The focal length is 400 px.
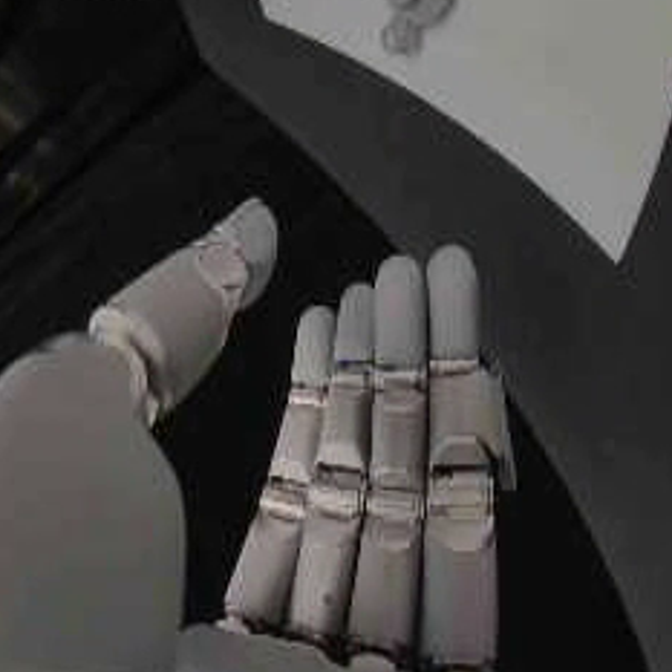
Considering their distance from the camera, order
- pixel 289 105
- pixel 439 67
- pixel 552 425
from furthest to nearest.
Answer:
pixel 289 105 > pixel 552 425 > pixel 439 67

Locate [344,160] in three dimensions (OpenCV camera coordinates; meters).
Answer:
(0.016, -0.159, 0.440)

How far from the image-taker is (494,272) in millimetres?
300

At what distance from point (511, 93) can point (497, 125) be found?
0.079 feet

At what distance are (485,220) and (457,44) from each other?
103mm

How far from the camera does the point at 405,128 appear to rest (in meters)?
0.311

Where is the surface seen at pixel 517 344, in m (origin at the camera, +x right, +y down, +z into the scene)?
(0.150, 0.002, 0.314)

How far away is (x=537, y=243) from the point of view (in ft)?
0.795

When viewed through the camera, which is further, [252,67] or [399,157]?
[252,67]

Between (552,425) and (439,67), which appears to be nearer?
(439,67)

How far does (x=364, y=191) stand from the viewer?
0.430 metres

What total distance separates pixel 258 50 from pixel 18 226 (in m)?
1.437

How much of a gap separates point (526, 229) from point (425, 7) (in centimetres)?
12.1

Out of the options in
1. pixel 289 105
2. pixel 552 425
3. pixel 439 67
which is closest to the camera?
pixel 439 67

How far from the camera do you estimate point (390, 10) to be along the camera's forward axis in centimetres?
24.0

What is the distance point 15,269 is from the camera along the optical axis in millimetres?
1146

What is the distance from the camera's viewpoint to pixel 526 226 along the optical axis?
24.5cm

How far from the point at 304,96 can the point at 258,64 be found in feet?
0.353

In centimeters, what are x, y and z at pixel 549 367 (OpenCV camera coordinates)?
(16.4, 1.4, 28.5)

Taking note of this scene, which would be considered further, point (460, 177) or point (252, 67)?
point (252, 67)

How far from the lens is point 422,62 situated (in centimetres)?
24.4

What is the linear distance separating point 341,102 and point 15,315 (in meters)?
1.295

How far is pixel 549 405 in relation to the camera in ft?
0.986
